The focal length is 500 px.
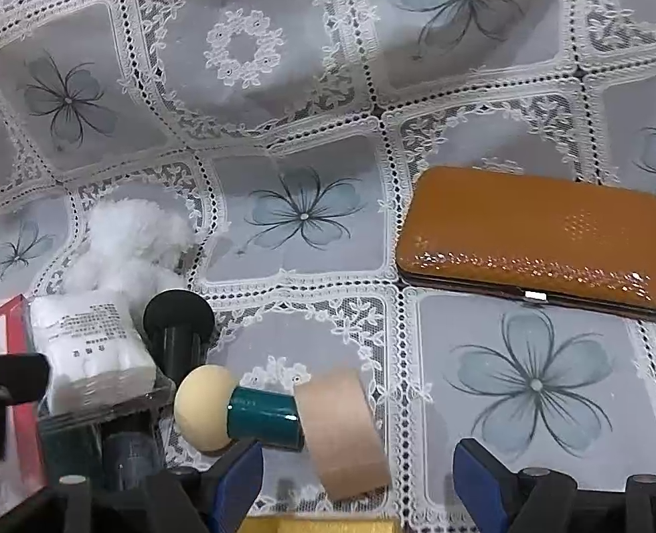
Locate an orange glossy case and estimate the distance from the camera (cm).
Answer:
[538, 243], 24.4 cm

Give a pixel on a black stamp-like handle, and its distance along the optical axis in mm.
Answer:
[179, 325], 236 mm

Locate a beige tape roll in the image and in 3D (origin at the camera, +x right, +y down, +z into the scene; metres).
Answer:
[340,432], at (0.004, 0.057, 0.168)

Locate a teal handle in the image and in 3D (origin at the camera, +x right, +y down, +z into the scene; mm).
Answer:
(237, 404), at (-39, 58, 204)

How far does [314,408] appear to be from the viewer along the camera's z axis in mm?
174

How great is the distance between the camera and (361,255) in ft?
0.94

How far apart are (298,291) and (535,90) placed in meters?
0.17

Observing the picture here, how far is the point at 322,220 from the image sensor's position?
1.031 feet

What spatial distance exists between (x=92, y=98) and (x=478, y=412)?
0.927ft

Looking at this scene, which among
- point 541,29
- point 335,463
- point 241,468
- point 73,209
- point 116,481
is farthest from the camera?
point 73,209

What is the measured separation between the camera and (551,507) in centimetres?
7.7

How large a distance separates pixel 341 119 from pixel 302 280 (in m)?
0.10

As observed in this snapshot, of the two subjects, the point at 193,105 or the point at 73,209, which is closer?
the point at 193,105

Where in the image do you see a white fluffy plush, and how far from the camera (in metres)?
[130,250], 0.262 metres

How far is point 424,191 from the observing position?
0.28 metres

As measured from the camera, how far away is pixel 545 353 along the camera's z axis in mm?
219

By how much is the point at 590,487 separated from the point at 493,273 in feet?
0.38

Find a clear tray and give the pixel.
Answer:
(106, 404)

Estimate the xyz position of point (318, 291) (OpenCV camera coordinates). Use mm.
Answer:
(-5, 14, 273)

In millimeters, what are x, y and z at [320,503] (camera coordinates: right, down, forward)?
(-4, 98, 192)

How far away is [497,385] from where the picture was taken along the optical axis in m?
0.21

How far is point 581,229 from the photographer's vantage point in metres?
0.24

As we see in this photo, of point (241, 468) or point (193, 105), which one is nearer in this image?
point (241, 468)
